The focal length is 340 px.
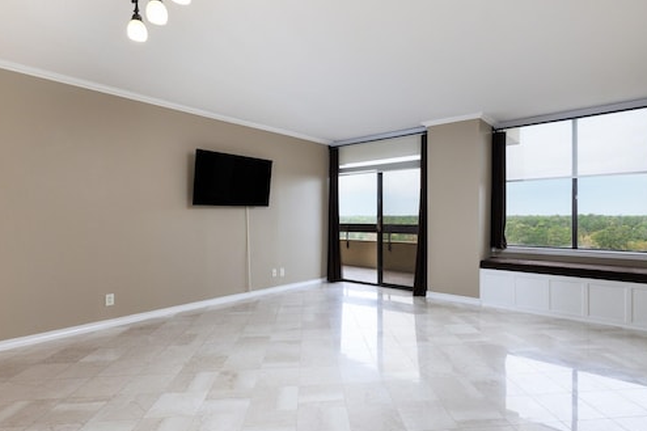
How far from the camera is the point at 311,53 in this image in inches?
124

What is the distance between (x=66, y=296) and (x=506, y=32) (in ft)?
16.4

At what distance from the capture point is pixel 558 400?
231 centimetres

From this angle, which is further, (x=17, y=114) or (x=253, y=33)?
(x=17, y=114)

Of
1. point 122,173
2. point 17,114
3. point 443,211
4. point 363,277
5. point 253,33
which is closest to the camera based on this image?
point 253,33

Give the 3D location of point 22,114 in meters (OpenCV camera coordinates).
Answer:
(-3.00, -1.02, 3.72)

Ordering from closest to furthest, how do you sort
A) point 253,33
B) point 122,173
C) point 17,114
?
point 253,33
point 17,114
point 122,173

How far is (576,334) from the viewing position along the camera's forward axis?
3.57 m

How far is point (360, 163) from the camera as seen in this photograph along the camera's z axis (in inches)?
254

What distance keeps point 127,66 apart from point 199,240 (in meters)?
2.35

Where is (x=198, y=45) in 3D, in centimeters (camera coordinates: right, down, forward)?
(-107, -148, 310)

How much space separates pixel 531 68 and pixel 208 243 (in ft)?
15.0

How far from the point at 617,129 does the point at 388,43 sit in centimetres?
357

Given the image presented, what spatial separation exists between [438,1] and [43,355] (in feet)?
14.8

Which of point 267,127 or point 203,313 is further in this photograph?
point 267,127

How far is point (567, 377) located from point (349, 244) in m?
4.61

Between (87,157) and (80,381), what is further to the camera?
(87,157)

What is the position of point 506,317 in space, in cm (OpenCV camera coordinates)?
(237, 132, 425)

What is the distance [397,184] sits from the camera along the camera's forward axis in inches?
237

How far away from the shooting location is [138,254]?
14.7 ft

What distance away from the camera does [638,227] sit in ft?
13.4

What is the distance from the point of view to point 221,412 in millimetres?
2345

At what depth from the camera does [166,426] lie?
2208 millimetres
